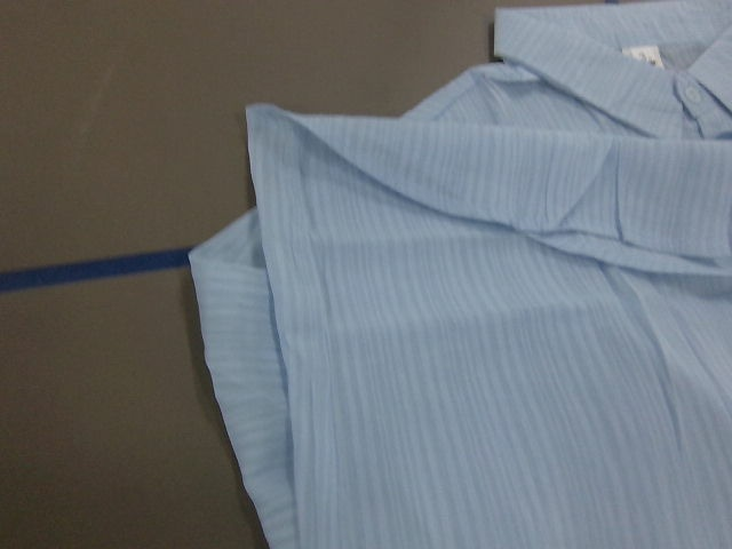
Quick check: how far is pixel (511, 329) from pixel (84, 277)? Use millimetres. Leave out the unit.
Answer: 192
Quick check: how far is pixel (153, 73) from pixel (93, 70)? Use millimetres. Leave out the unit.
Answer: 31
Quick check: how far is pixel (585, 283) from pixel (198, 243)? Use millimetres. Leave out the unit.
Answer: 184
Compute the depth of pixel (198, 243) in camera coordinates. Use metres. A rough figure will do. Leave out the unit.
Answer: 0.25
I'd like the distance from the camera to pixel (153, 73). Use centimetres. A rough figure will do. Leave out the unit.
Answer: 28
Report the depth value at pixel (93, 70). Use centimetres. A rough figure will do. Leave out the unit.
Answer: 28
